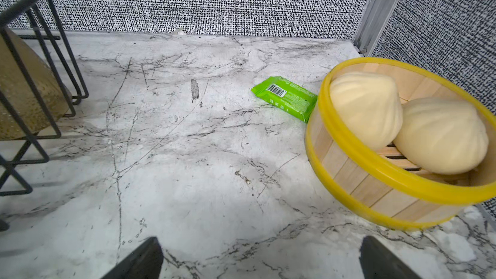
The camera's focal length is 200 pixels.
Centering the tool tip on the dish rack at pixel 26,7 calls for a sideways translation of 0.151 meters to the left.
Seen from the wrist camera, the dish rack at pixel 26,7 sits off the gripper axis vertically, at 0.100 meters up.
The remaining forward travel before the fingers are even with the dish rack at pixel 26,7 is 0.085 meters.
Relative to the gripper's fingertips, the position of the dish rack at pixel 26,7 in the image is higher.
